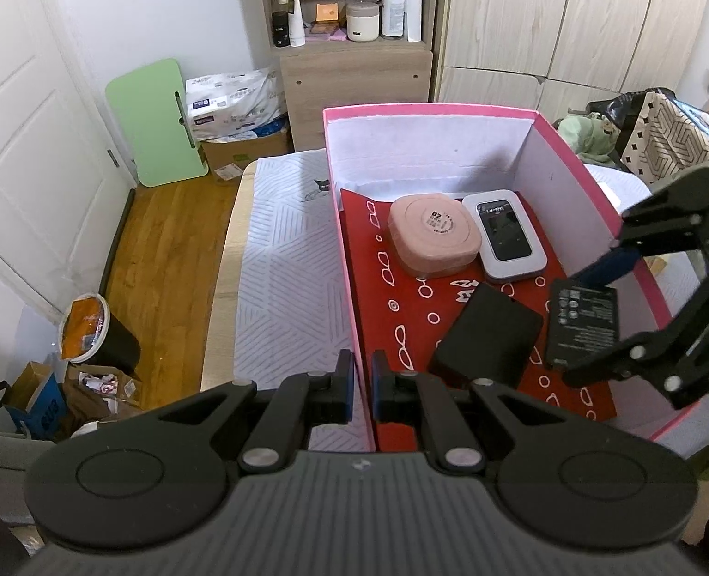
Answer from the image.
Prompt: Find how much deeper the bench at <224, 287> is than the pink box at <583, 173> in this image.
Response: ~2.6 inches.

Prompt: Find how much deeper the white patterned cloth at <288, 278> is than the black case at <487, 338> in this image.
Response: ~2.5 inches.

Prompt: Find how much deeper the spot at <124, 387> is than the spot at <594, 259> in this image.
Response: ~24.0 inches.

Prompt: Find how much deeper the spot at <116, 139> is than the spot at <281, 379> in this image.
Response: ~36.4 inches.

